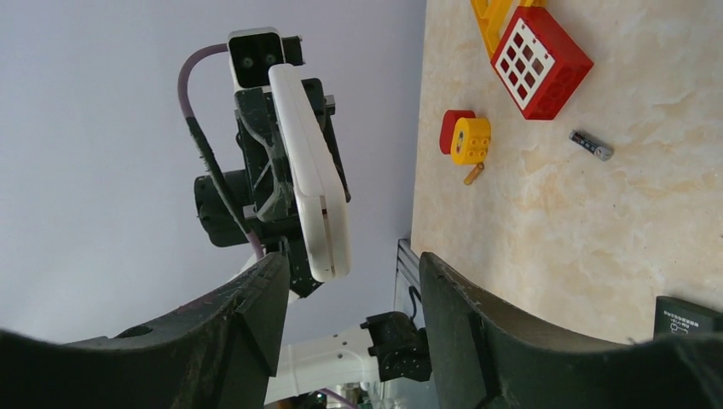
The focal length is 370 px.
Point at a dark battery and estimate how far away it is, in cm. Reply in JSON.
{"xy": [581, 138], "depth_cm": 32.4}
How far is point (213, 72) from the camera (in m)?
0.642
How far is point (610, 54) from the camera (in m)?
0.300
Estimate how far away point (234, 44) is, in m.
0.283
